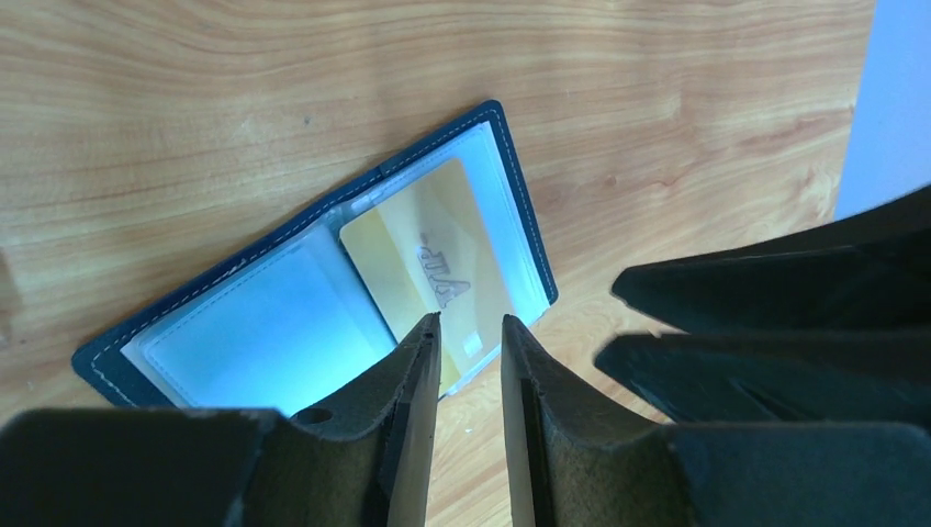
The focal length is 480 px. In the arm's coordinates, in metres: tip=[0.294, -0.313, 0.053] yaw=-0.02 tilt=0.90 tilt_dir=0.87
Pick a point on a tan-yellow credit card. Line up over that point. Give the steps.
Tan-yellow credit card: pixel (418, 246)
Going straight down, the gripper lands at: (410, 296)
Gap right in the picture ~ 0.004 m
Gap up in the picture ~ 0.018 m
Picture right, in the arm's axes = (cos(yaw), sin(yaw)) = (cos(-0.02), sin(-0.02)) = (1.000, -0.020)
Picture up, in the arm's axes = (-sin(yaw), cos(yaw)) = (0.020, 1.000)
Move = gap right * picture right + gap up * picture up = 0.004 * (1.000, -0.020) + 0.018 * (0.020, 1.000) = (0.004, 0.018) m
New position = tip + move = (0.294, -0.313) + (0.004, 0.018) = (0.298, -0.295) m
Length of the move = sqrt(0.004**2 + 0.018**2) = 0.018 m
Lined up already (within 0.02 m)? 0.018 < 0.02, so yes
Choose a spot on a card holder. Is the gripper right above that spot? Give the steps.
Card holder: pixel (266, 332)
Going straight down, the gripper lands at: (410, 296)
Gap right in the picture ~ -0.051 m
Gap up in the picture ~ -0.003 m
Picture right, in the arm's axes = (cos(yaw), sin(yaw)) = (cos(-0.02), sin(-0.02)) = (1.000, -0.020)
Picture up, in the arm's axes = (-sin(yaw), cos(yaw)) = (0.020, 1.000)
Move = gap right * picture right + gap up * picture up = -0.051 * (1.000, -0.020) + (-0.003) * (0.020, 1.000) = (-0.051, -0.002) m
New position = tip + move = (0.294, -0.313) + (-0.051, -0.002) = (0.243, -0.315) m
Length of the move = sqrt((-0.051)**2 + (-0.002)**2) = 0.051 m
Lined up (within 0.02 m)? 0.051 >= 0.02, so no
